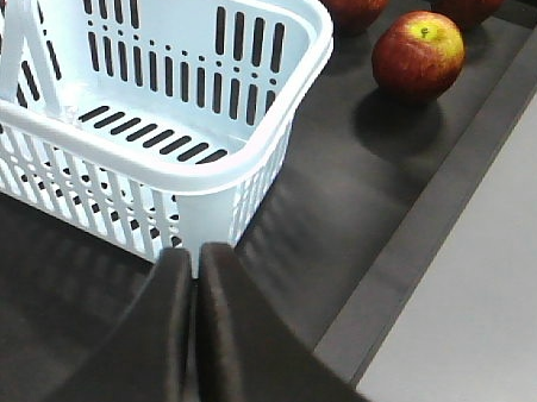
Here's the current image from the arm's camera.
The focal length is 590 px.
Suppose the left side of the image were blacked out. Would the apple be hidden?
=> No.
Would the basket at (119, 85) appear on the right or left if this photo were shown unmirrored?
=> Left.
